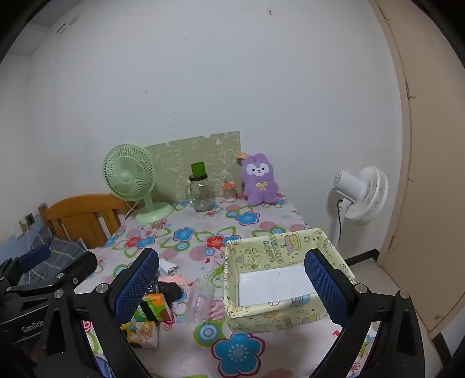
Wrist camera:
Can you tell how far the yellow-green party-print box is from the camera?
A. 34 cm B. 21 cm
A
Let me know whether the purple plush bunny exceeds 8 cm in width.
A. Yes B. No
A
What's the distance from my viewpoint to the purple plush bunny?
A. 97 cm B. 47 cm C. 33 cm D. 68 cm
D
